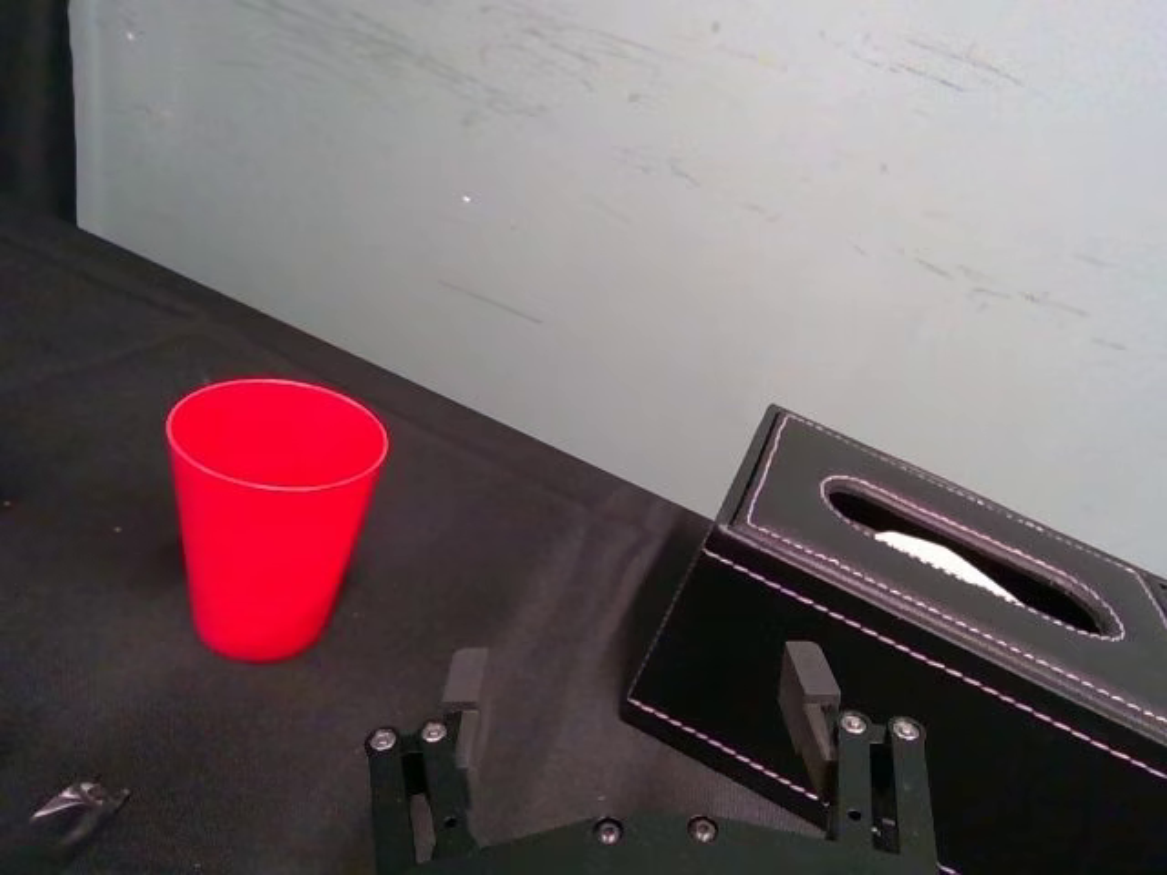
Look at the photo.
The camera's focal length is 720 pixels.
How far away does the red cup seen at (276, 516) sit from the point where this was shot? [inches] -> 8.0 inches.
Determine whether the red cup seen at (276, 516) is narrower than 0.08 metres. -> Yes.
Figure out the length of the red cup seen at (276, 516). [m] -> 0.094 metres.
